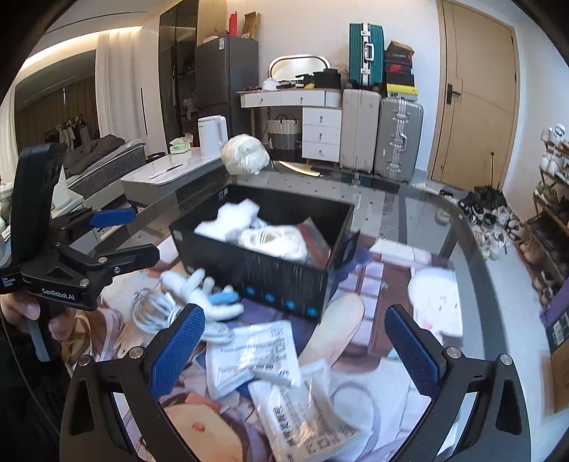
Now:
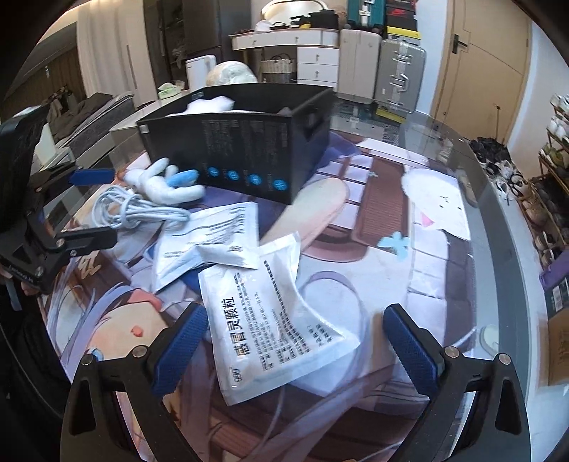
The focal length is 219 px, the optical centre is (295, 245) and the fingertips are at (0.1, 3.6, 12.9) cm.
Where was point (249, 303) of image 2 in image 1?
[294, 411]
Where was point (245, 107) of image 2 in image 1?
[270, 215]
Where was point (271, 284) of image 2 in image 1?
[310, 398]
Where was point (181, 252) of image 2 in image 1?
[234, 369]
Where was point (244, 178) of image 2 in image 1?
[280, 301]
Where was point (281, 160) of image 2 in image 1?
[315, 297]
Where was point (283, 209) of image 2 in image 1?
[313, 329]
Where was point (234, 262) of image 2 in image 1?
[283, 382]
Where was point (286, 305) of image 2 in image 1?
[322, 412]
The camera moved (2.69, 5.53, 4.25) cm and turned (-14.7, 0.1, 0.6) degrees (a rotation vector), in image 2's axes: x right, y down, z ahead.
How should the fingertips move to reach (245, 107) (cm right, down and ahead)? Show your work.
In image 1: (270, 215)
Lens distortion: too large to triangulate
Depth ≈ 22.6 cm
Right of the camera ≈ -6.2 cm
Down from the camera ≈ -17.1 cm
From the fingertips = (right, down, depth) - fingertips = (-6.2, -17.1, 22.6) - (0.1, 3.6, 12.9) = (-6.3, -20.7, 9.7) cm
Would the fingertips close on that exact spot? no
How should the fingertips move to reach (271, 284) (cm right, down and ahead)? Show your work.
In image 1: (310, 398)
Lens distortion: too large to triangulate
Depth ≈ 11.9 cm
Right of the camera = (x - centre x) * depth / focal length = (271 - 295) * 11.9 / 219 = -1.3 cm
Down from the camera = (y - centre y) * depth / focal length = (284 - 245) * 11.9 / 219 = 2.1 cm
From the fingertips = (right, down, depth) - fingertips = (-1.3, 2.1, 11.9) - (0.1, 3.6, 12.9) = (-1.4, -1.5, -1.0) cm
Would the fingertips close on that exact spot? maybe
